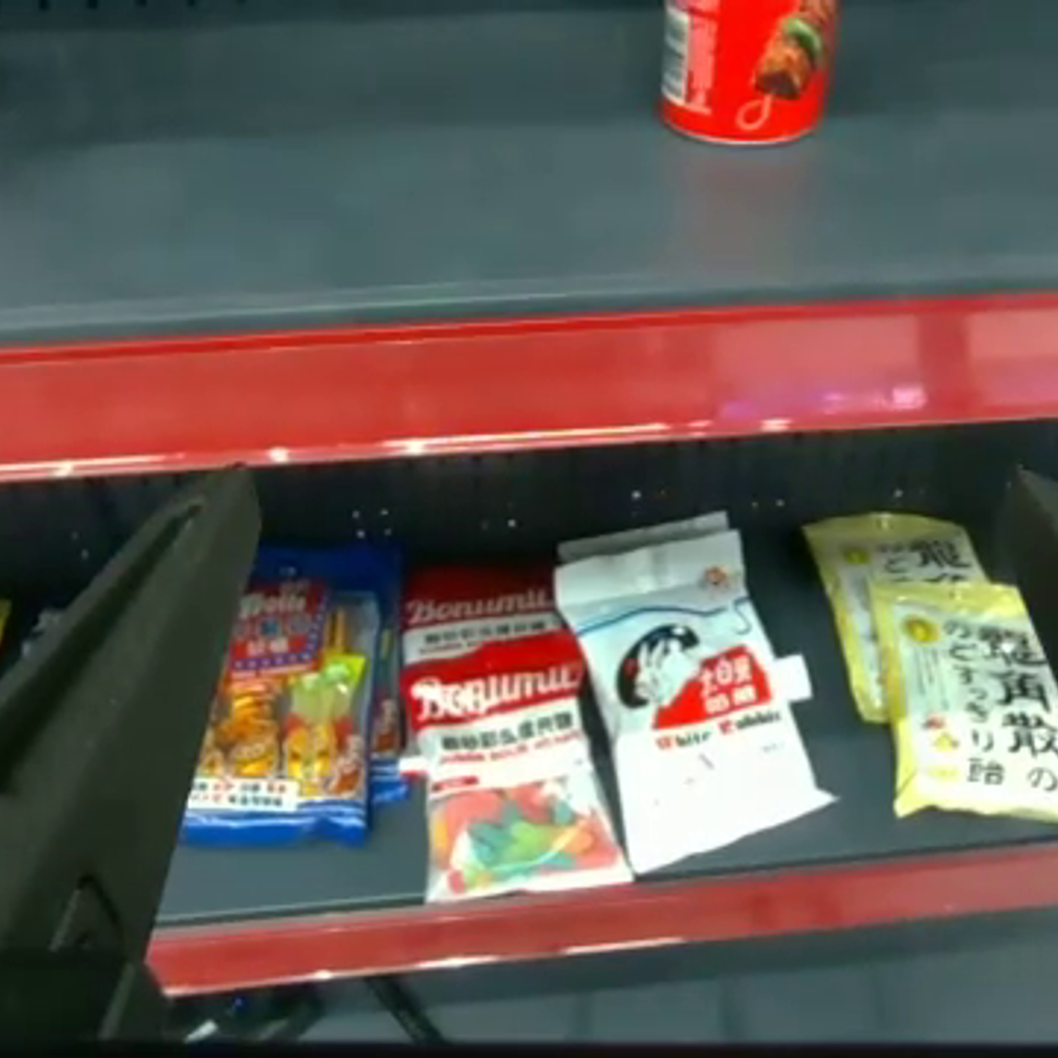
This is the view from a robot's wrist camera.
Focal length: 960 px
Which side edge of the image, left or right, would the white packet at x=718, y=783 reach first if pushed sideways along the shortest route out?
right
If x were measured rightward from the left edge, which of the white packet at x=718, y=783 and the image centre would have the higher x, the centre or the object?
the object
